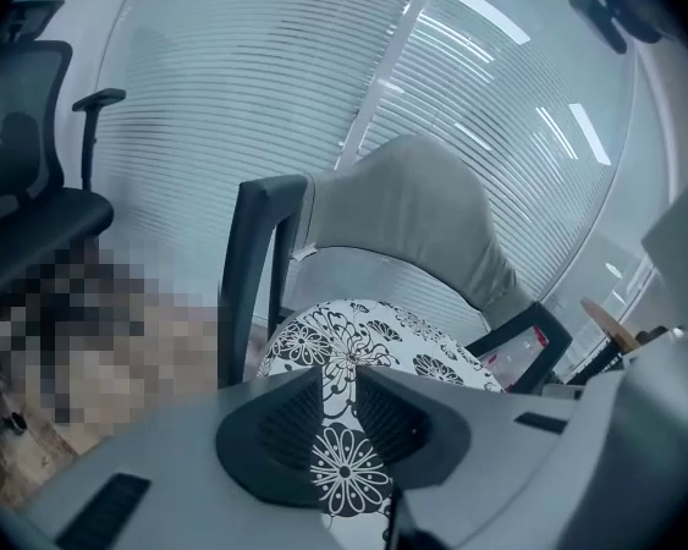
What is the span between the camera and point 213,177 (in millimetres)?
426

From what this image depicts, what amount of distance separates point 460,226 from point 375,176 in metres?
0.22

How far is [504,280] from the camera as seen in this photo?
0.33 m

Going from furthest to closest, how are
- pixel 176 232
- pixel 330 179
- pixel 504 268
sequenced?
pixel 176 232 > pixel 504 268 > pixel 330 179

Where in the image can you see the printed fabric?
(359, 344)

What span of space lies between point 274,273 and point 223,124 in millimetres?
480

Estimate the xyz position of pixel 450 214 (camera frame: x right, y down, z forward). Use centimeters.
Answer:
(22.7, -12.9, 35.7)

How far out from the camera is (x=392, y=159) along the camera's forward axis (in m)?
0.29

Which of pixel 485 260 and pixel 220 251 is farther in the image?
pixel 220 251

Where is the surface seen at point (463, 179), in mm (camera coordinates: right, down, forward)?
(262, -209, 339)

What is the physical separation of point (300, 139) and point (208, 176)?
0.29 m

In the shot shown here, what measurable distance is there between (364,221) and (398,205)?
0.258 feet

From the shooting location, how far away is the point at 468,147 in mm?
388

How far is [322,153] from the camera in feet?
1.35

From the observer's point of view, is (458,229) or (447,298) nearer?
(458,229)

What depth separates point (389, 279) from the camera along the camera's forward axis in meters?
0.59

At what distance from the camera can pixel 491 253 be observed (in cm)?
34.8

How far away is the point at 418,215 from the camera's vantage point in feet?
1.18
